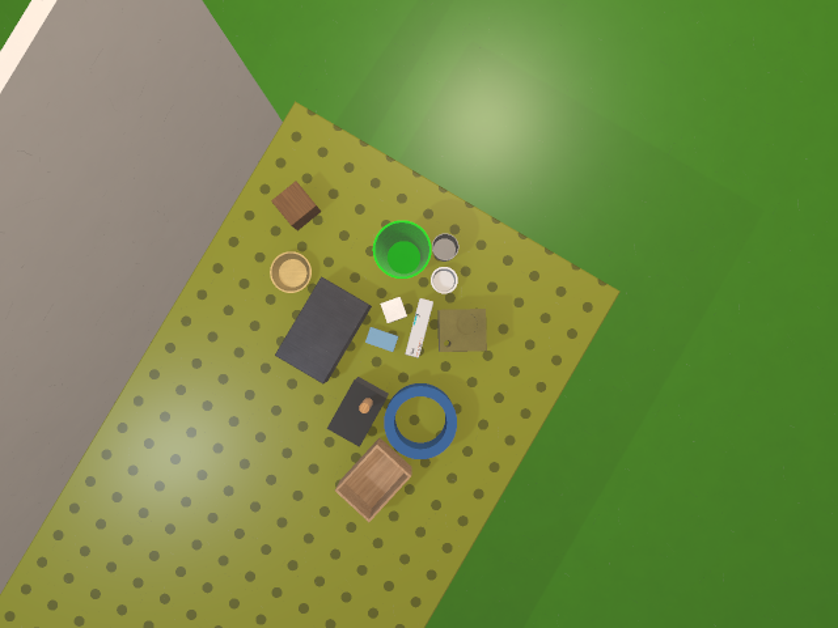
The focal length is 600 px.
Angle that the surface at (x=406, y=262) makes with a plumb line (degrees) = 90°
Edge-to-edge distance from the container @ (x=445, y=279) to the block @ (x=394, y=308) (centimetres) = 5 centimetres
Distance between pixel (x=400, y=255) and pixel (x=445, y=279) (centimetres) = 8 centimetres
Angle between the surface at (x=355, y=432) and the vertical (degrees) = 90°
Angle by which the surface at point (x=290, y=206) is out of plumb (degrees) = 90°
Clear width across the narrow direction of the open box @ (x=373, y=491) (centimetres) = 6 centimetres
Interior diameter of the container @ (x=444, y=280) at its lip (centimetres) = 3 centimetres
